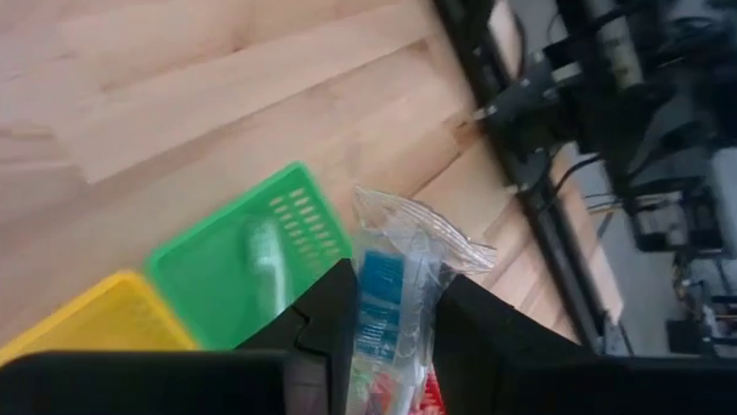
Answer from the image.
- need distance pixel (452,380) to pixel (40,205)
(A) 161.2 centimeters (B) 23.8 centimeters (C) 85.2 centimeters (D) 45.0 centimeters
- (B)
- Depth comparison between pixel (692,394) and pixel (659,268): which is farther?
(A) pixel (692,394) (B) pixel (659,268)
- (B)
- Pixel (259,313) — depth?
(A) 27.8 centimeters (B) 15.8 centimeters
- (A)
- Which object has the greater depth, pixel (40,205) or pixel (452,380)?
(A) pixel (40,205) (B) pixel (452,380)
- (A)
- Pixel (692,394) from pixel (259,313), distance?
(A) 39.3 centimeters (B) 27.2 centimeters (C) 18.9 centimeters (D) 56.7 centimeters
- (B)
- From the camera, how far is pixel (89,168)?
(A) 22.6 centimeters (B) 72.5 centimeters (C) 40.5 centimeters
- (A)
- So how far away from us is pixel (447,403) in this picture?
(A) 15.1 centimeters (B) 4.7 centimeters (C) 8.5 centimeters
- (C)
